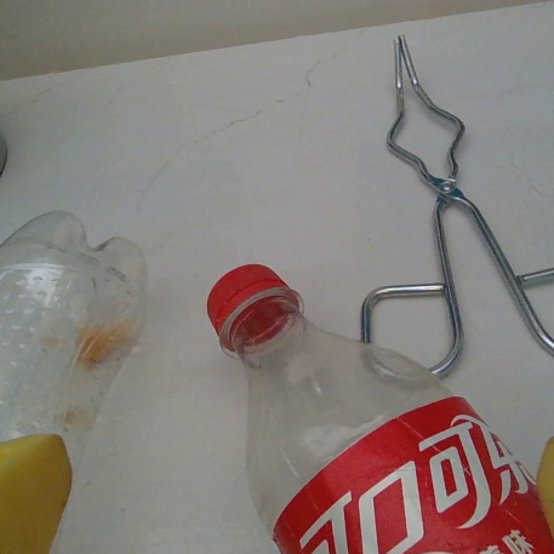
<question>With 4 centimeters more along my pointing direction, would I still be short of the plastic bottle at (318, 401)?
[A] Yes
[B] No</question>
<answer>B</answer>
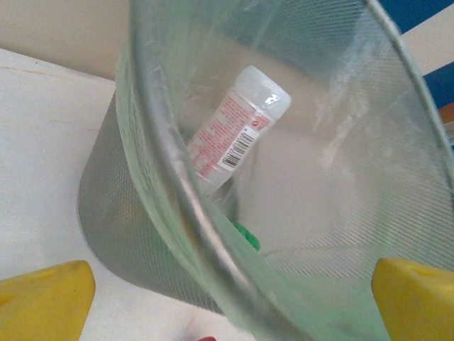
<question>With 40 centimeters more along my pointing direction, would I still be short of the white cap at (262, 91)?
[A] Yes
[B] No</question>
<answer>B</answer>
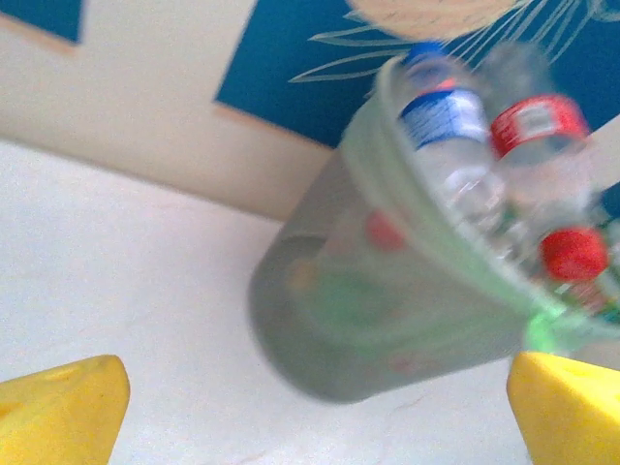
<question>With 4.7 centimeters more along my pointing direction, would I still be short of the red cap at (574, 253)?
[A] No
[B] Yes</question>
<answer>B</answer>
